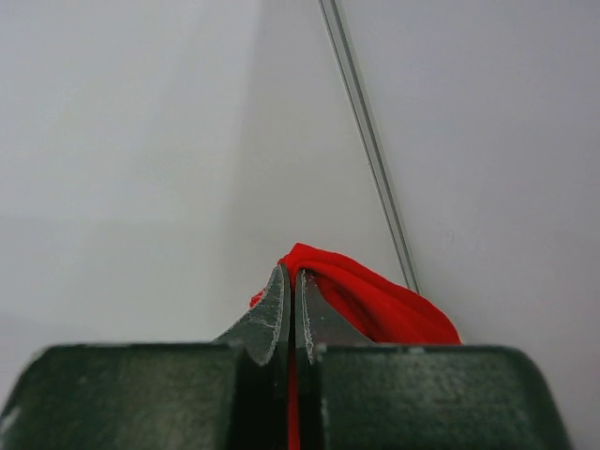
Query: quick check: the plain bright red t-shirt located at [375, 305] or point [52, 67] closer to cam?
Result: plain bright red t-shirt located at [375, 305]
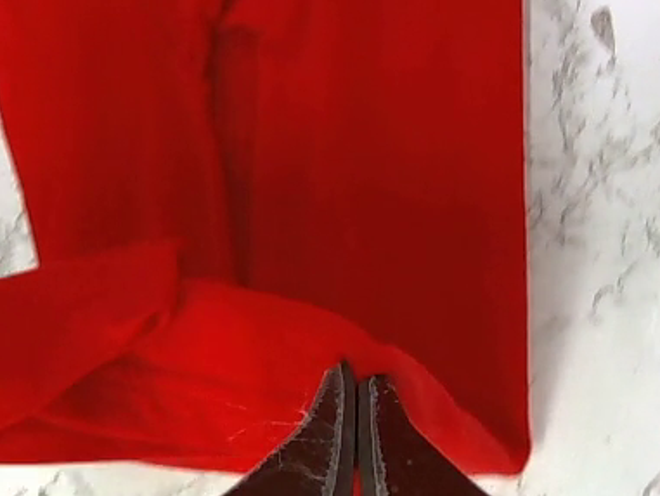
Query: quick check: point [177, 2] or the red cloth located at [200, 345] closer to cam?
Result: red cloth located at [200, 345]
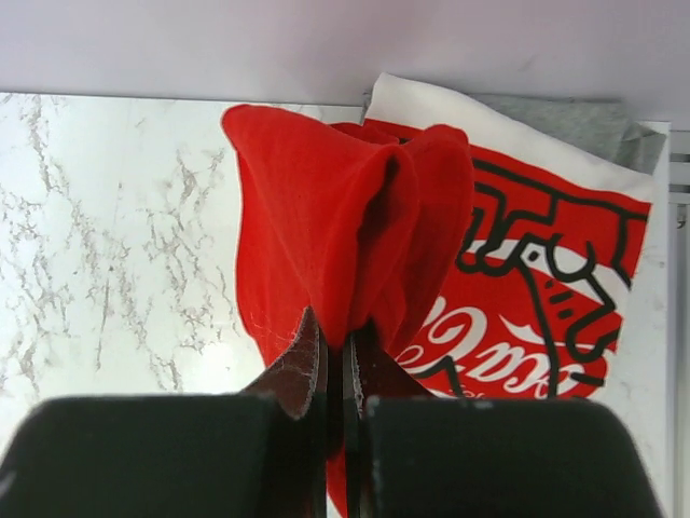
Query: quick check: point [220, 111] or point [352, 72] closer to cam?
Result: point [352, 72]
